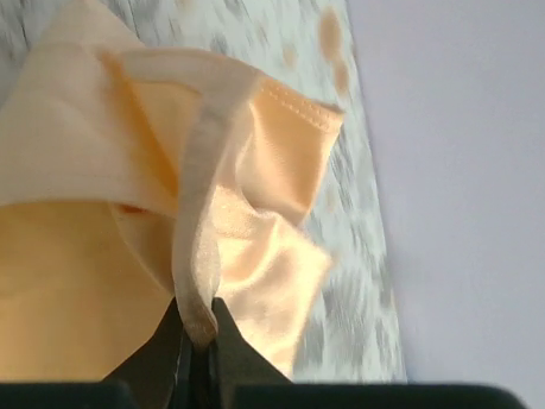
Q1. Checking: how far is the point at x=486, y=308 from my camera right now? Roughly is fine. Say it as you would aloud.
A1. sixty centimetres

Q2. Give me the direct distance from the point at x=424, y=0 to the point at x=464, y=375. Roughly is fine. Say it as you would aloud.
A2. forty-nine centimetres

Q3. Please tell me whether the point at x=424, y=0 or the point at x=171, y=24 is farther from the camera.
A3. the point at x=424, y=0

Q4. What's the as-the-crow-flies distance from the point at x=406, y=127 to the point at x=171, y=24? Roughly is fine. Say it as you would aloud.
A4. twenty-nine centimetres

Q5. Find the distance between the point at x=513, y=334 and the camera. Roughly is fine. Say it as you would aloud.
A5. sixty centimetres

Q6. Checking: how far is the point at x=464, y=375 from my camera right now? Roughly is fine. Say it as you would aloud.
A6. sixty-nine centimetres

